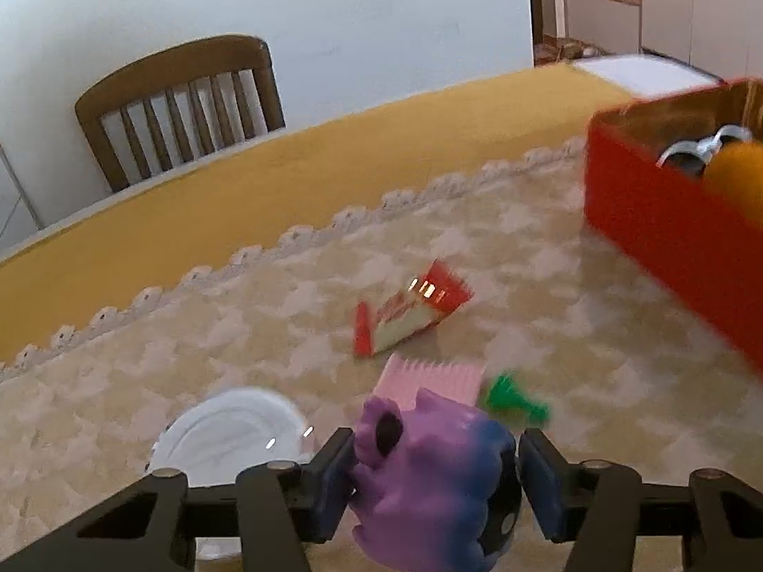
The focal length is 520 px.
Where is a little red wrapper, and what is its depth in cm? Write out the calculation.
Location: (434, 295)
Edges: (354, 336), (460, 278)
Size in pixels = √((460 − 354)² + (336 − 278)²) = 121 px
Actual size ≈ 5.7 cm
Depth = focal length × actual size ÷ size in pixels = 520 × 5.7 ÷ 121 = 24.5 cm
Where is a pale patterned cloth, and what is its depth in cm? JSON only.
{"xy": [639, 384], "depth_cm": 21.1}
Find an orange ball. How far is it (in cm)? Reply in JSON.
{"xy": [748, 176], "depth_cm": 22.7}
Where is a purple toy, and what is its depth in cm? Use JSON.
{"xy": [437, 497], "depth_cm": 11.8}
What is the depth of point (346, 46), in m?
1.023
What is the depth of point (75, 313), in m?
0.295
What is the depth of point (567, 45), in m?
2.578
